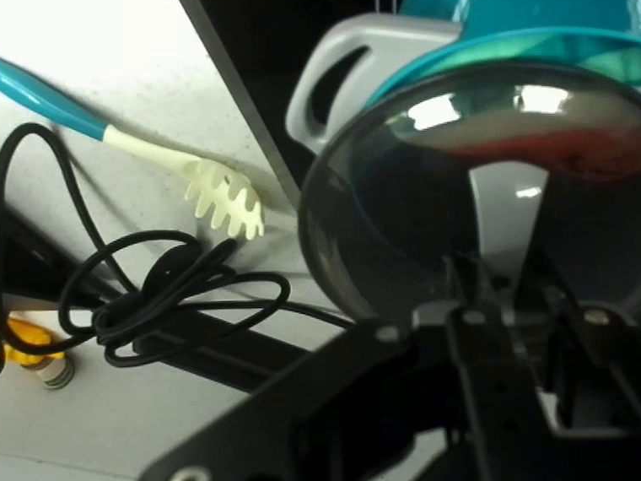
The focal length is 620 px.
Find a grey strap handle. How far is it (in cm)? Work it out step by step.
Position in the image: (396, 36)
Endpoints: (332, 27), (379, 86)
Size in the image = √((379 − 332)² + (86 − 27)²) = 75 px
Actual size ≈ 1.8 cm
Distance from the camera = focal length × actual size / size in the image = 620 × 1.8 / 75 = 14.9 cm
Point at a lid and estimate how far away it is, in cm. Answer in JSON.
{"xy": [516, 157], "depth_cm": 15.0}
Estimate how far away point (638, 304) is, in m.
0.180
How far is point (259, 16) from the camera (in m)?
0.245
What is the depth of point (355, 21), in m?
0.137
